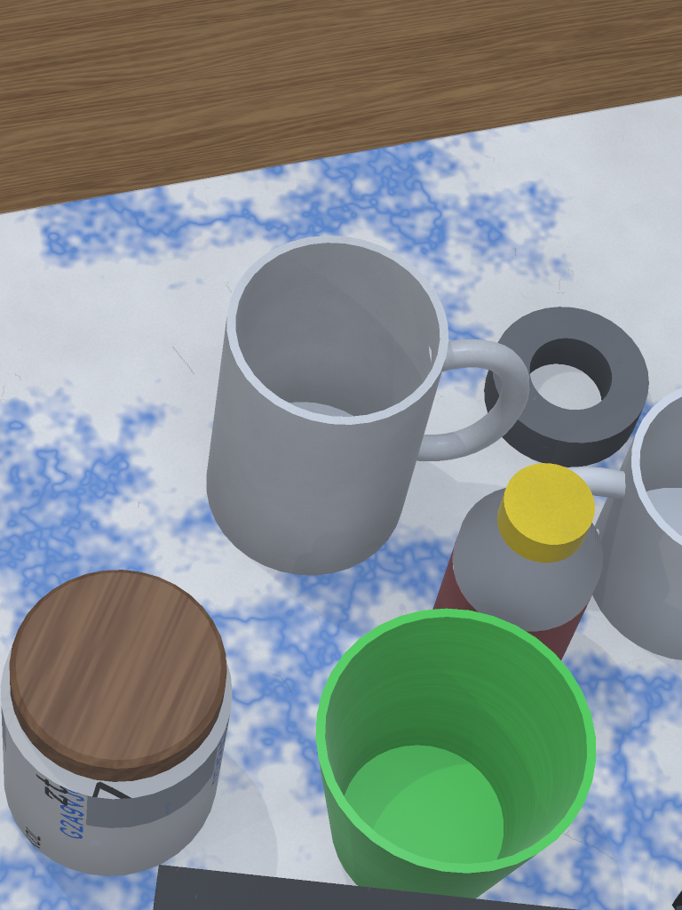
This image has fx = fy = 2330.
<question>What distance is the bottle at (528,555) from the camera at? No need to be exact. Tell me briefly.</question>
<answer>Depth: 76 centimeters.</answer>
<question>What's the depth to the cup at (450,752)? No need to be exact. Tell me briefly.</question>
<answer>Depth: 82 centimeters.</answer>
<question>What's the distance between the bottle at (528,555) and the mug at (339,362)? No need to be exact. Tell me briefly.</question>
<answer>Around 14 centimeters, point to point.</answer>
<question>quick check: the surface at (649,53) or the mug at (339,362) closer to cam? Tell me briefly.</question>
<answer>The nearer one is the mug at (339,362).</answer>
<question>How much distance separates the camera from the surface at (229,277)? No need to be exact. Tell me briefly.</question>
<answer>The surface at (229,277) sits about 92 centimeters away.</answer>
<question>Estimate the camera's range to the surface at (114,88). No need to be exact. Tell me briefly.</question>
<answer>I'd estimate 193 centimeters.</answer>
